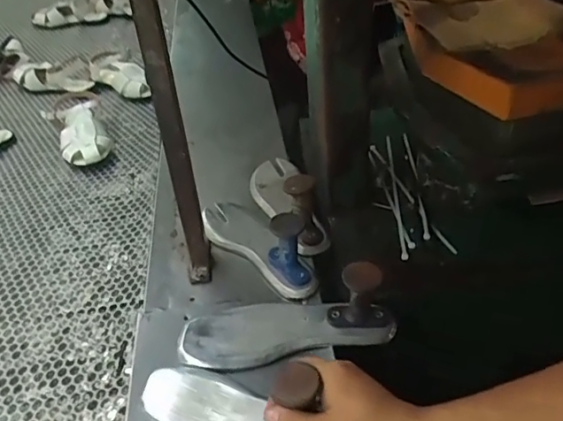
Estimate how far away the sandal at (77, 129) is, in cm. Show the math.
Opposite edges: (62, 94), (97, 163)
True size: about 16.0 cm
Size in the image = sqrt((97 - 62)^2 + (163 - 94)^2) = 77 px
Focal length: about 520 px
Distance from the camera = focal length * true size / size in the image = 520 * 16.0 / 77 = 108.1 cm
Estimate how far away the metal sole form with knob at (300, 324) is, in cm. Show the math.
Opposite edges: (177, 353), (391, 313)
True size: about 25.8 cm
Size in the image = sqrt((391 - 177)^2 + (353 - 313)^2) = 218 px
Distance from the camera = focal length * true size / size in the image = 520 * 25.8 / 218 = 61.5 cm
